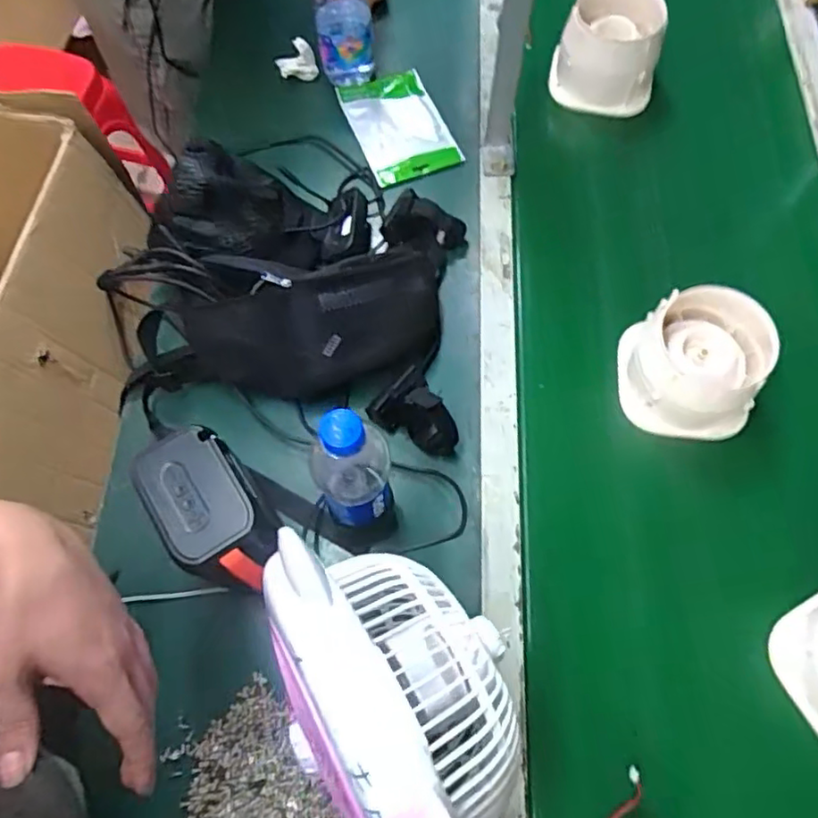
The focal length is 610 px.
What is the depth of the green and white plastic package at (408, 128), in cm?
82.3
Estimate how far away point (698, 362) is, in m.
0.60
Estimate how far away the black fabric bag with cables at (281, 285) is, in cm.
66.8
